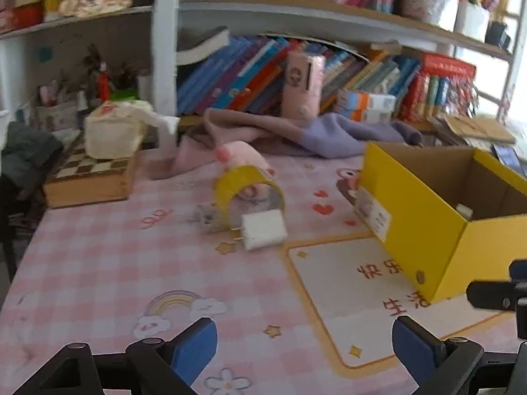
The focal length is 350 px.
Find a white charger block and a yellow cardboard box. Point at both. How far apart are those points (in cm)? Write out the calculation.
White charger block: at (262, 230), depth ~ 42.4 cm
Yellow cardboard box: at (411, 190), depth ~ 40.0 cm
Offset across the image ~ 18.6 cm
Depth offset = 42.4 - 40.0 = 2.4 cm
Total distance = sqrt(offset across the image**2 + depth offset**2) = sqrt(18.6**2 + 2.4**2) = 18.8 cm
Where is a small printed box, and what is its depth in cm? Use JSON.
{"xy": [354, 100], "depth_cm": 77.0}
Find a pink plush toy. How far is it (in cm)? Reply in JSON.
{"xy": [234, 154], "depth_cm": 50.1}
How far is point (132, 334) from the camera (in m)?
0.302
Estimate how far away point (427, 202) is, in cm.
37.4
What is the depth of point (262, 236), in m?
0.422
